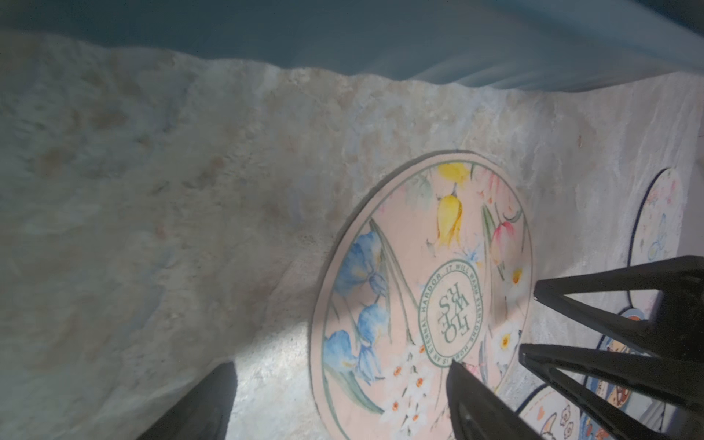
Would the tool's pointing direction hit within 0.02 metres of the floral coaster seen at 424,300? Yes or no? Answer: no
